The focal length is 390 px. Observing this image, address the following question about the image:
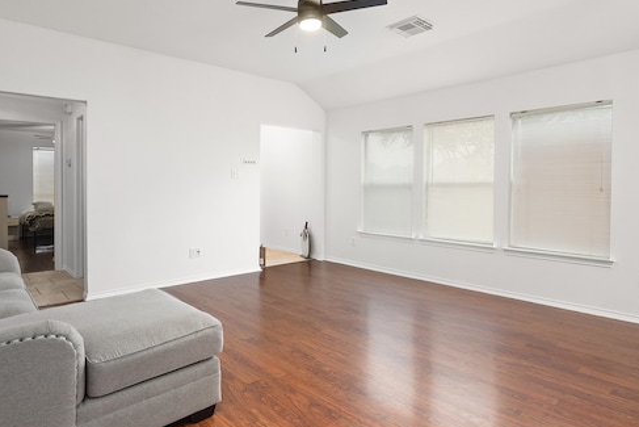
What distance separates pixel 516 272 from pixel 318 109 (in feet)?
12.3

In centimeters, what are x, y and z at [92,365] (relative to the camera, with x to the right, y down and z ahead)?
(-98, 65, 164)

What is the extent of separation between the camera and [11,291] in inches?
100

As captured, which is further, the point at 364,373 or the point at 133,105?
the point at 133,105

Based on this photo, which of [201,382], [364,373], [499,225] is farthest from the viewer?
[499,225]

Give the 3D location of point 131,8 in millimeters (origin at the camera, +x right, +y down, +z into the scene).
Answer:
(-1703, -1855, 3283)

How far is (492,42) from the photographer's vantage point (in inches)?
160

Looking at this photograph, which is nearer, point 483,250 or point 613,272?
point 613,272

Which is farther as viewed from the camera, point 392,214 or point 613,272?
point 392,214

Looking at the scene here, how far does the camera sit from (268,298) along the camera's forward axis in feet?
14.4

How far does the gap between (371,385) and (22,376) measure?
75.2 inches

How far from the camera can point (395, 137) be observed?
5806 mm

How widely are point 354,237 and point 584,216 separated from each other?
3032 millimetres

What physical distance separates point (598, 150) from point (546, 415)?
9.66 feet

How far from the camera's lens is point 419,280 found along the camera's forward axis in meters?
5.41

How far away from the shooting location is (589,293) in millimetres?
4167

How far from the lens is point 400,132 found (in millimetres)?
5736

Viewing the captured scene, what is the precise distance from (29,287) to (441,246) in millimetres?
5255

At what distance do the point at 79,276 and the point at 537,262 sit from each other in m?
5.60

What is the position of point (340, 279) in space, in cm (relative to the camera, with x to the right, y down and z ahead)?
(27, 89, 540)

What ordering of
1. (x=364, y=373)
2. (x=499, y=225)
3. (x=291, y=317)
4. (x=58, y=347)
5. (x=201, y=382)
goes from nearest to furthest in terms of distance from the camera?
(x=58, y=347)
(x=201, y=382)
(x=364, y=373)
(x=291, y=317)
(x=499, y=225)

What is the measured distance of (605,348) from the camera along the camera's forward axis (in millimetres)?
3296

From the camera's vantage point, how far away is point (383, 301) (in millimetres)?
4415
